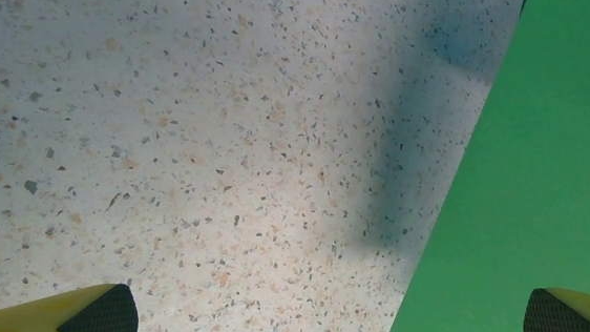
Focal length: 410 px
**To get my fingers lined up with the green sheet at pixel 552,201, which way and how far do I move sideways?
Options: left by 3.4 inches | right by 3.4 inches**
right by 3.4 inches

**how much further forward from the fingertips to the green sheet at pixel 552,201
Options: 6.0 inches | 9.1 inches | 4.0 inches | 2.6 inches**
2.6 inches

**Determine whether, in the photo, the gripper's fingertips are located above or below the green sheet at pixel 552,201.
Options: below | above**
below

